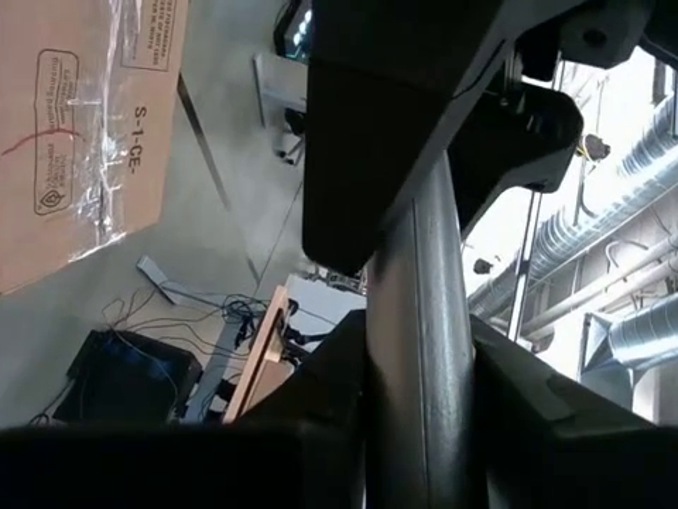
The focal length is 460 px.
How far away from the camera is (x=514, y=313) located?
148.77 inches

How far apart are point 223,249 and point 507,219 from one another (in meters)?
2.70

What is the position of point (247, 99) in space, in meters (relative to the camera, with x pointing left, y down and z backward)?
(0.641, -1.100, -3.309)

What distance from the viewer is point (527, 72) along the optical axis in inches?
6.39

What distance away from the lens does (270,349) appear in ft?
8.15

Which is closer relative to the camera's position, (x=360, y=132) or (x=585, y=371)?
(x=360, y=132)

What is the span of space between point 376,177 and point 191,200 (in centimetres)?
306.8

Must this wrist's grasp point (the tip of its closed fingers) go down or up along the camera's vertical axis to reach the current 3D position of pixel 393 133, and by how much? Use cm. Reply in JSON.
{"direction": "up", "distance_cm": 4.0}

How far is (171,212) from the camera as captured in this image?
277.9 centimetres

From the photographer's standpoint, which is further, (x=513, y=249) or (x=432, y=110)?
(x=513, y=249)

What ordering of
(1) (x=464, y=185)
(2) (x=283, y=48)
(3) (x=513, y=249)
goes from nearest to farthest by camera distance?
(1) (x=464, y=185), (2) (x=283, y=48), (3) (x=513, y=249)

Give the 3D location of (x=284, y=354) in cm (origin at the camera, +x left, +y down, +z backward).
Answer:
(30.4, 56.6, -265.2)

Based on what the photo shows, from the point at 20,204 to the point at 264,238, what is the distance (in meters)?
4.54

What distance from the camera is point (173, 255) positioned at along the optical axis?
2.97 metres

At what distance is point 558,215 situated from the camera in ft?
12.87

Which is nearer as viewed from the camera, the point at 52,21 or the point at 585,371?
the point at 52,21

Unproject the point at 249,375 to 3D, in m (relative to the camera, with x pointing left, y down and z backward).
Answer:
(0.439, 0.597, -2.314)

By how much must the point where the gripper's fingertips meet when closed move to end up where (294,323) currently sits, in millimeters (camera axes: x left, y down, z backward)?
(277, 389, -2656)

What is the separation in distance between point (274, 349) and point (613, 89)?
149.75 inches

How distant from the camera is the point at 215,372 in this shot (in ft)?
8.63

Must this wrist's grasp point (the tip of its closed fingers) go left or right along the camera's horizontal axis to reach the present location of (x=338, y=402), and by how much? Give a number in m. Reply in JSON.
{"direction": "left", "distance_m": 0.019}

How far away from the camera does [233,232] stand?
3899 mm

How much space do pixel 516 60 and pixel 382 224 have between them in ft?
0.34

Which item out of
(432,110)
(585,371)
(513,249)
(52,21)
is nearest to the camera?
(432,110)

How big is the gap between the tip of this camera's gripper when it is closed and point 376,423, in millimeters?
31

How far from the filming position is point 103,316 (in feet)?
7.97

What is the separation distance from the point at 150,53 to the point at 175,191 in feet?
8.44
